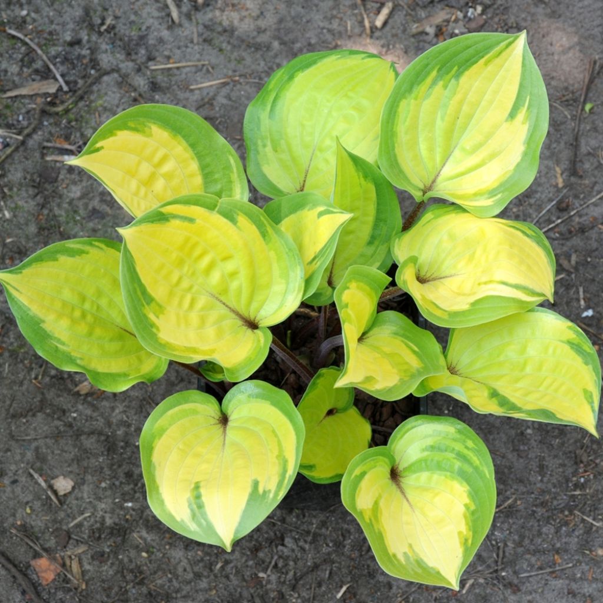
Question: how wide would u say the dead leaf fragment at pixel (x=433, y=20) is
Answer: Around 0.010 m

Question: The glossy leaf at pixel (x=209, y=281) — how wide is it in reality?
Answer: Around 0.101 m

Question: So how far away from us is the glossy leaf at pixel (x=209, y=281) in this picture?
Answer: Around 0.524 m

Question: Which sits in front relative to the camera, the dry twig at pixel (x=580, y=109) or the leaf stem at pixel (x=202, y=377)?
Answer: The leaf stem

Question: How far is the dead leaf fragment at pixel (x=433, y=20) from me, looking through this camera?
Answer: Around 0.800 m

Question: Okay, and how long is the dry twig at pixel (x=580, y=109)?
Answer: Around 0.100 m

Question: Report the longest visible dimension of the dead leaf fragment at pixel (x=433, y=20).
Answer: Around 0.042 m

